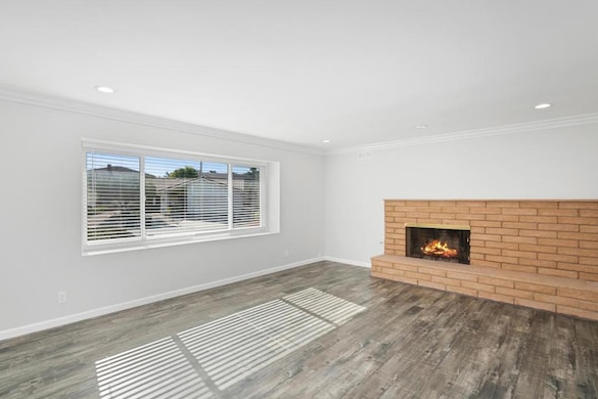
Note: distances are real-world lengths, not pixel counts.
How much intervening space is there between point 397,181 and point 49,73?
201 inches

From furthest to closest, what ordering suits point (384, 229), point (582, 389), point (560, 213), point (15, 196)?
1. point (384, 229)
2. point (560, 213)
3. point (15, 196)
4. point (582, 389)

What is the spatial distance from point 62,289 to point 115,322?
0.67 meters

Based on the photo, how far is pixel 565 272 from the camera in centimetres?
396

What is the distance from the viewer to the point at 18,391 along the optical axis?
6.77 feet

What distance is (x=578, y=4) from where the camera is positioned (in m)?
1.64

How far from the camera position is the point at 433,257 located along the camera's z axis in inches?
204

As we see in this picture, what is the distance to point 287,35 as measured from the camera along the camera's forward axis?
1922 mm

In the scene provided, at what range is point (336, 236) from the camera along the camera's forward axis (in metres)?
6.39

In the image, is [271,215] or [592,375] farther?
[271,215]

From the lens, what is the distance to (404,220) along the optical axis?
5.32 metres

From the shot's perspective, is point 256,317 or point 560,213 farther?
point 560,213

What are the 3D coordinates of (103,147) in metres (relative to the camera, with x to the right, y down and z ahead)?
(-2.43, -0.64, 3.54)

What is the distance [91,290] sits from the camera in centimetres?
331

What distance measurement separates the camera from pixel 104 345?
2720 mm

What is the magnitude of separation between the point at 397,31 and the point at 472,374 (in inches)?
103

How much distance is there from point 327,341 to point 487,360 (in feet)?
4.52

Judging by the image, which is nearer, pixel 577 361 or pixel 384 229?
pixel 577 361

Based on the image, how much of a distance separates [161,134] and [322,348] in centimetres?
334

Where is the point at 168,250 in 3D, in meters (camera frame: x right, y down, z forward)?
(-1.84, 0.71, 4.00)

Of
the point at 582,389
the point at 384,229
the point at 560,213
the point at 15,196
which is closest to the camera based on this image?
the point at 582,389

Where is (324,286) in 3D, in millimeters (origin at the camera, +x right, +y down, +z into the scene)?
(399, 1384, 4572)

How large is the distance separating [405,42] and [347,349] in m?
2.58
